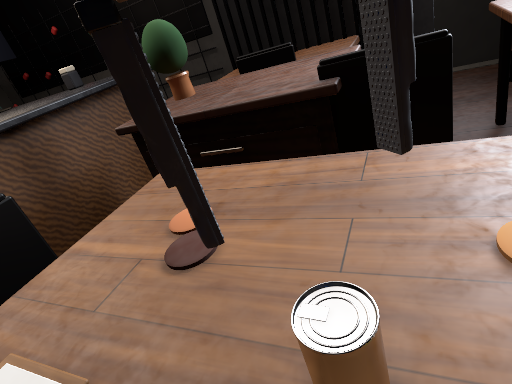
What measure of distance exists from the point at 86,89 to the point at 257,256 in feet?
6.430

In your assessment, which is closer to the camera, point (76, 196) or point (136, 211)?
point (136, 211)

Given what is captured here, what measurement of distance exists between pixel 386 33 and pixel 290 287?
1.098 feet

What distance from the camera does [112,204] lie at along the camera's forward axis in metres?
2.236

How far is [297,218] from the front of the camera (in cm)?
56.6

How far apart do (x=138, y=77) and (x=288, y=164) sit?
0.644 metres

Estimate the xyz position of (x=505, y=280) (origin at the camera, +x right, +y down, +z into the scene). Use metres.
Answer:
(0.273, 0.097, 0.350)

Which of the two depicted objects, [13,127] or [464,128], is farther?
[464,128]

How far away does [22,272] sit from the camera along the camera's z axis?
2.721 feet

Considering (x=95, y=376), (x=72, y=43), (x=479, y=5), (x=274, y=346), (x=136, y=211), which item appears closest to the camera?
(x=274, y=346)

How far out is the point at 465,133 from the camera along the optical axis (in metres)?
2.171

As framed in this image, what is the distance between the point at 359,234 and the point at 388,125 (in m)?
0.301

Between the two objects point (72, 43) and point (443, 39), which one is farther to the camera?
point (72, 43)

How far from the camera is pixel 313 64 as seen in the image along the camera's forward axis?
1422 mm

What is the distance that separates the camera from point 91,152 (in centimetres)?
211.3

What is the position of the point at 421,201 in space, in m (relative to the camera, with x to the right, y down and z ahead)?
(0.262, 0.015, 0.507)

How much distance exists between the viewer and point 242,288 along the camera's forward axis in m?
0.458

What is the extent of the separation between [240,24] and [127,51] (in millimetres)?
2795

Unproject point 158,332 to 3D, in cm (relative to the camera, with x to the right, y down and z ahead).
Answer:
(-13.2, 19.0, 43.3)

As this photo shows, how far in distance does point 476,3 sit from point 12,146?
4002 millimetres

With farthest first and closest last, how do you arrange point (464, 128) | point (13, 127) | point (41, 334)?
point (464, 128), point (13, 127), point (41, 334)

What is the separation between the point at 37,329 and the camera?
1.685 ft

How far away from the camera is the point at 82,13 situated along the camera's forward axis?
12.4 centimetres
